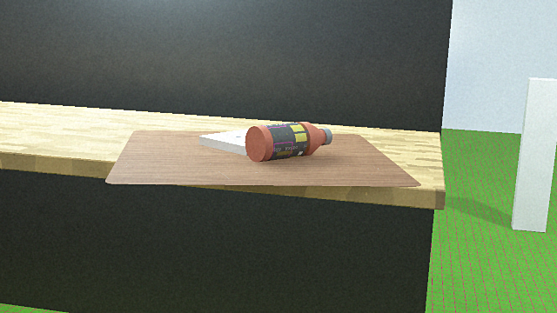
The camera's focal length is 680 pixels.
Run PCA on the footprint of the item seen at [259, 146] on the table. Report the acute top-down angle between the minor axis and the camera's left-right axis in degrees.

52

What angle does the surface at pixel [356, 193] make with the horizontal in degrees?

90

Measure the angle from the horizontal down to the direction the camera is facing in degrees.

12

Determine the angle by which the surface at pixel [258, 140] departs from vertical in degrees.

0

